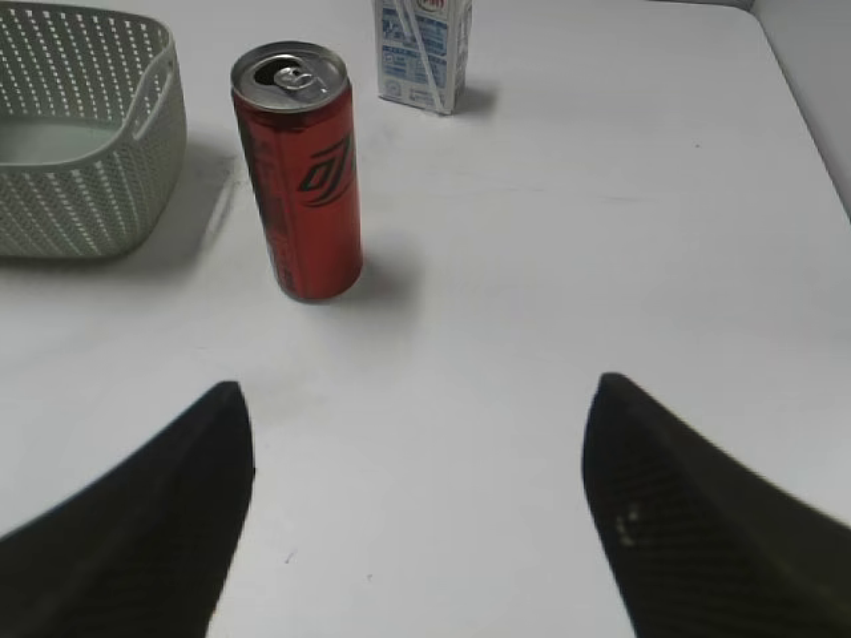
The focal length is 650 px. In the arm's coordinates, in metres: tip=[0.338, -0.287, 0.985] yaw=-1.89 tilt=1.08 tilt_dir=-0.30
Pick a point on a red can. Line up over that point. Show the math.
Red can: at (290, 87)
Going straight down, the gripper lands at: (429, 630)
Offset right in the image: about -0.056 m
Offset up in the image: about 0.194 m
Image right, in the arm's axes = (cos(yaw), sin(yaw)) = (cos(-1.89), sin(-1.89)) = (-0.314, -0.949)
Image up, in the arm's axes = (-sin(yaw), cos(yaw)) = (0.949, -0.314)
Move = offset right * image right + offset up * image up = -0.056 * (-0.314, -0.949) + 0.194 * (0.949, -0.314) = (0.202, -0.008) m
New position = tip + move = (0.338, -0.287) + (0.202, -0.008) = (0.540, -0.295) m
Distance to move = sqrt(0.202^2 + (-0.008)^2) = 0.202 m
Already lined up (within 0.02 m)? 0.202 >= 0.02, so no
